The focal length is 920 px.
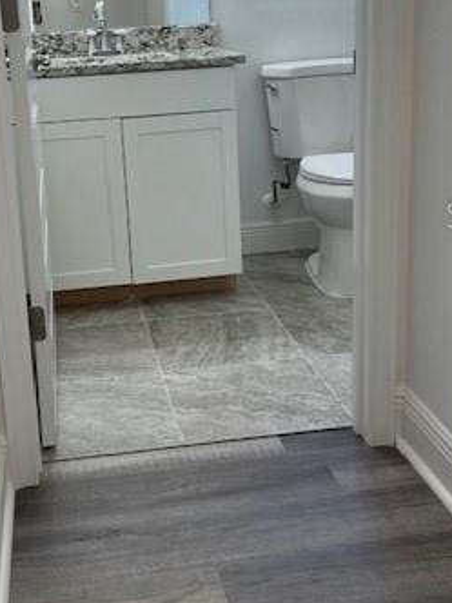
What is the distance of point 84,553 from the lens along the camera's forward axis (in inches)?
75.6

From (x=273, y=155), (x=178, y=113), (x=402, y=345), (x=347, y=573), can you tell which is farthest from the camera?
(x=273, y=155)

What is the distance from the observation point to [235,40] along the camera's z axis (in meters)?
3.51

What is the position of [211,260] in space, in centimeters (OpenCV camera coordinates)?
(-5, -14, 321)

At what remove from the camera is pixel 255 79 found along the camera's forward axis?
3.58 m

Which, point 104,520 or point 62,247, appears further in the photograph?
point 62,247

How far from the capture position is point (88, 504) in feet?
6.85

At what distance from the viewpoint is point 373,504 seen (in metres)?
2.07

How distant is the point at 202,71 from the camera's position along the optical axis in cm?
298

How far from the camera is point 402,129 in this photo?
2059 mm

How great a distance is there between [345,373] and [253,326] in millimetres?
465

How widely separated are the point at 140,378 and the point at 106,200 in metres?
0.67

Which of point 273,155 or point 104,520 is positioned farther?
point 273,155

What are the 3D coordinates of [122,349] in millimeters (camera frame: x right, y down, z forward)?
(-324, 149, 2896)

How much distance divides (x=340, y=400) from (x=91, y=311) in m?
1.07

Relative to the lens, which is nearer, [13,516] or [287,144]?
[13,516]

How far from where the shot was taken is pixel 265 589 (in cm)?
179

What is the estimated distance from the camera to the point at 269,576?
183 cm

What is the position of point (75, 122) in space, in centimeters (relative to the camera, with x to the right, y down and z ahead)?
(-49, -58, 296)

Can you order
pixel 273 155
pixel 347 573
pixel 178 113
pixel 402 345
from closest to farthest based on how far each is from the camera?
pixel 347 573 → pixel 402 345 → pixel 178 113 → pixel 273 155

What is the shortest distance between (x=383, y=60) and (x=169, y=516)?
109 centimetres

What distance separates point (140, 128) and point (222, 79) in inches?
12.4

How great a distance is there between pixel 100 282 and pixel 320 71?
113cm
